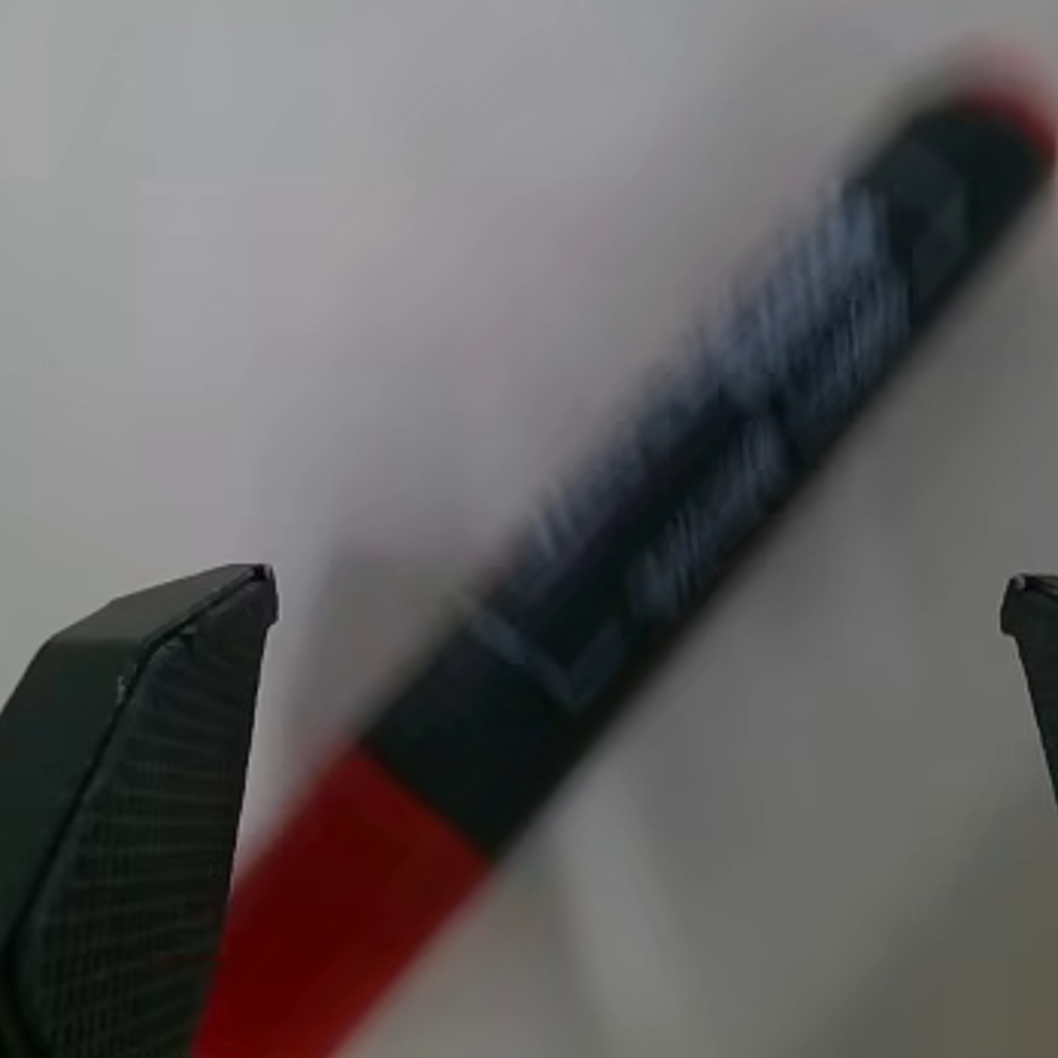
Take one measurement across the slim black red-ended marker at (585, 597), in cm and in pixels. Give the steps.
Real span ~ 1.6 cm
Opposite edges: (522, 544), (659, 660)
Span in the image = sqrt((659 - 522)**2 + (660 - 544)**2) = 180 px
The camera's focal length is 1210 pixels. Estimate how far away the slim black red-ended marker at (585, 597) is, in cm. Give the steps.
Depth = focal length * real span / span in the image = 1210 * 1.6 / 180 = 10.8 cm
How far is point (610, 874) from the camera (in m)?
0.115
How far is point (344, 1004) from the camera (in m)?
0.102
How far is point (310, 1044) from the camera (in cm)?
10.2
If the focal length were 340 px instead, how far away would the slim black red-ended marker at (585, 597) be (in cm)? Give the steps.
Depth = focal length * real span / span in the image = 340 * 1.6 / 180 = 3.0 cm
